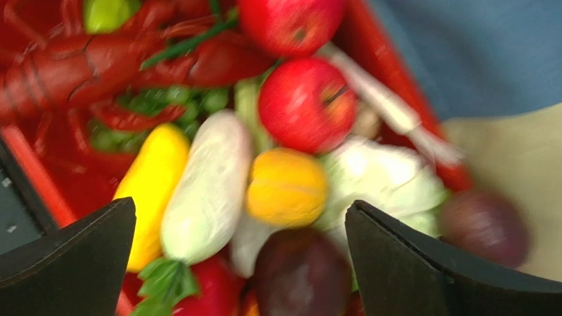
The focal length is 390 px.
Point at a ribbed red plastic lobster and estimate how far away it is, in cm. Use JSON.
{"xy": [79, 68], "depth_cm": 26.9}
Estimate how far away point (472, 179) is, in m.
0.311
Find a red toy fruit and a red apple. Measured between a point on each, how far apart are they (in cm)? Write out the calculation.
Red toy fruit: pixel (206, 313), depth ≈ 27.9 cm
Red apple: pixel (307, 100), depth ≈ 28.1 cm
Gap in the image plane ≈ 17.2 cm
Depth gap = 28.1 - 27.9 = 0.2 cm
Distance = √(gap in the image plane² + depth gap²) = √(17.2² + 0.2²) = 17.2 cm
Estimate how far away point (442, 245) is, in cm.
9.5
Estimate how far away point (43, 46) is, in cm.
28.9
